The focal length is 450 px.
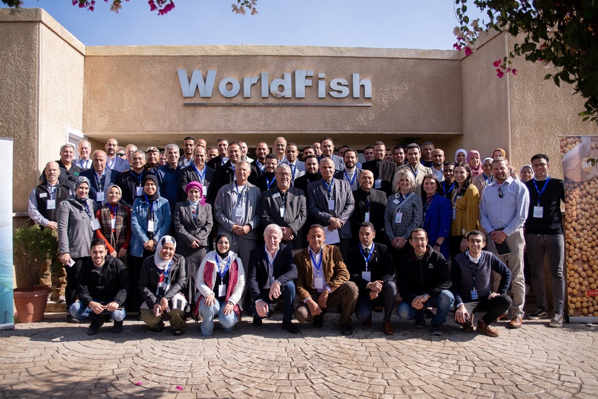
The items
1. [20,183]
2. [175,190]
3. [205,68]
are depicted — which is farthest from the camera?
[205,68]

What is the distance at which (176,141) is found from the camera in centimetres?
1085

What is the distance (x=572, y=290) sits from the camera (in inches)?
241

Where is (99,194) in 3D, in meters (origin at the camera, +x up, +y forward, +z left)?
(0.08, 6.81, 3.04)

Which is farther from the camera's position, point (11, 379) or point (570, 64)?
point (11, 379)

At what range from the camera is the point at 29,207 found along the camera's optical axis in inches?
270

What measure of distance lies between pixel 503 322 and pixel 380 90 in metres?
6.00

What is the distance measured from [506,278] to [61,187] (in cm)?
651

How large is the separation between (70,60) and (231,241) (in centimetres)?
604

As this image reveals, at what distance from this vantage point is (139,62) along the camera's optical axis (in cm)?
994

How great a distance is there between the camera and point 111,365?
446 centimetres

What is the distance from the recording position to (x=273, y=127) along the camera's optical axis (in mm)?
10178

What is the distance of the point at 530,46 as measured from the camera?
113 inches

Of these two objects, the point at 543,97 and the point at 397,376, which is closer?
the point at 397,376

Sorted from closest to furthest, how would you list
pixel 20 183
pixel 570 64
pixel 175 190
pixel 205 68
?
pixel 570 64, pixel 175 190, pixel 20 183, pixel 205 68

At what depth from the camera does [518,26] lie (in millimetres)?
3203

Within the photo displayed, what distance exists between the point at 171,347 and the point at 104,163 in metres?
3.52

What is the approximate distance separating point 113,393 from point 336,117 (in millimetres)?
7781

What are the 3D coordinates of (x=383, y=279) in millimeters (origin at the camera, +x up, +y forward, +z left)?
(-1053, 5903, -1103)

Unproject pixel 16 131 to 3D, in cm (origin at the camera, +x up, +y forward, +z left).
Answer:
(127, 829, 527)

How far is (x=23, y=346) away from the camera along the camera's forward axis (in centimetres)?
511

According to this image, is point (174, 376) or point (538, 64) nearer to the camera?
point (174, 376)

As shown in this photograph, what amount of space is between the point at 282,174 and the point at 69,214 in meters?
3.02
